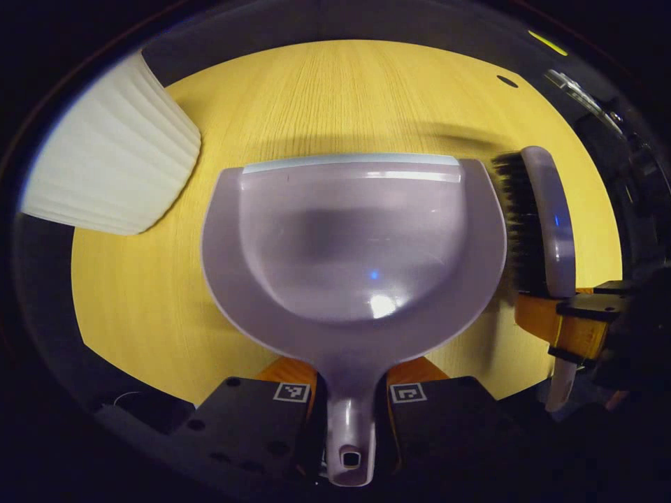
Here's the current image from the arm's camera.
i need the depth for the point at [284, 402]
1) 135 mm 2) 64 mm
Answer: 2
Can you measure the point at [284, 402] to the point at [302, 390] (mm)? No need to be exact.
Answer: 11 mm
For the log: distance between the point at [302, 397] and the point at [428, 410]?
1) 94 mm 2) 191 mm 3) 47 mm
Answer: 3
Please report the distance between the lens and the point at [302, 390].
1) 41 mm 2) 73 mm
Answer: 2
Tell me the distance from the camera to the point at [302, 397].
1) 146 mm 2) 68 mm 3) 313 mm 4) 32 mm
Answer: 2
Depth order question: does the point at [275, 387] come after the point at [428, 410] going away from the camera?
1) Yes 2) No
Answer: 1
